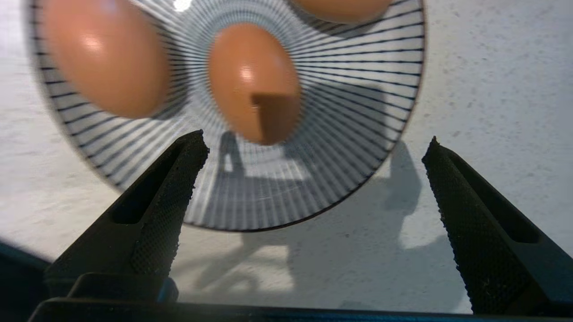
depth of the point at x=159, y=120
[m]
about 0.167 metres
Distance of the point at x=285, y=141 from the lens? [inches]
about 7.2 inches
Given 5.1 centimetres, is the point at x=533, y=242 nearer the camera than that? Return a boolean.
false
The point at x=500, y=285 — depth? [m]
about 0.076 metres
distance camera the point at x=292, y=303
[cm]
about 23.4 centimetres
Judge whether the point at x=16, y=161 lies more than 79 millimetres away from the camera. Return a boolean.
true
